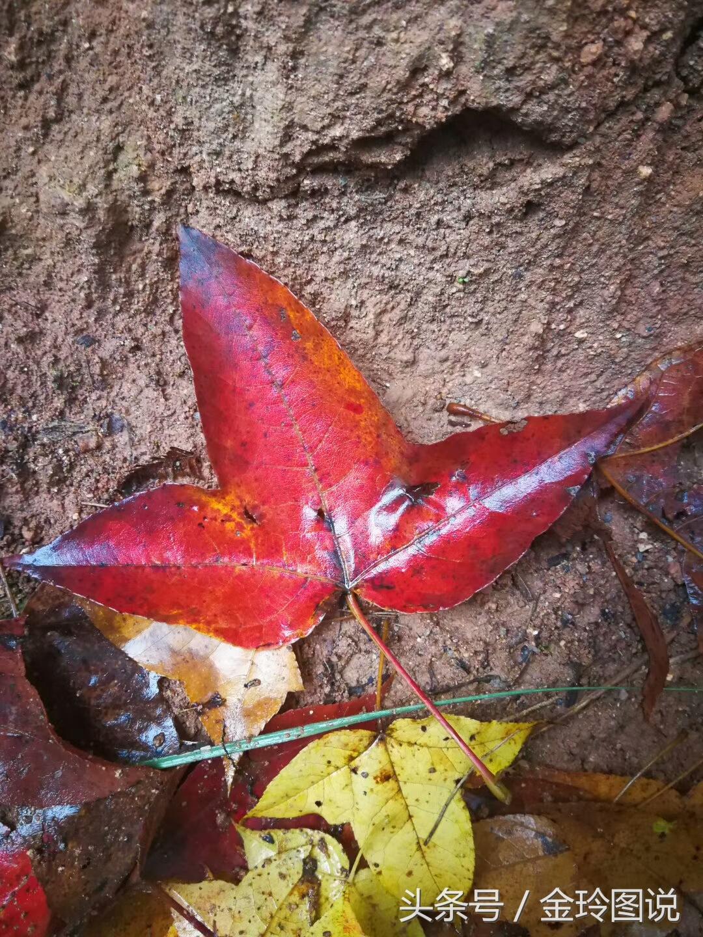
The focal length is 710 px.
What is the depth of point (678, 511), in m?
0.130
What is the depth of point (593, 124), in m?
0.106
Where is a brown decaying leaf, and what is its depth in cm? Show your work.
Pixel: (207, 670)
Endpoints: (78, 600), (280, 706)
Span in the image = sqrt((280 - 78)^2 + (706 - 600)^2) = 228 px
Actual span ≈ 4.2 cm
Distance from the camera = focal length * actual span / span in the image = 710 * 4.2 / 228 = 13.1 cm
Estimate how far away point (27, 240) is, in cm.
12.2
